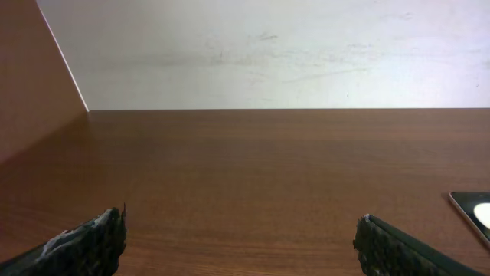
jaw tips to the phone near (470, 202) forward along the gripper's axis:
7.0 inches
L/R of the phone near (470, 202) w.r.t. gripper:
right
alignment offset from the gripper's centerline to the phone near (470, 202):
right by 11.3 inches; down by 5.5 inches
